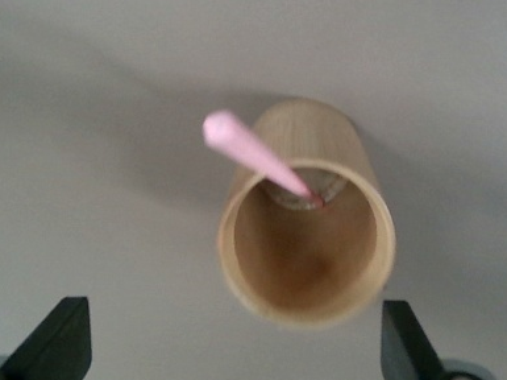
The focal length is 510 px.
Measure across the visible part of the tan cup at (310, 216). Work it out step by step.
Physical size: about 7.8 cm
Endpoints: (231, 191), (394, 243)
Size in pixels = sqrt((394 - 231)^2 + (243 - 191)^2) = 171 px
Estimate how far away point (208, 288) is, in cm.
38.4
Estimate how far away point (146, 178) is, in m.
0.361
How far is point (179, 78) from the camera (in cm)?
34.0
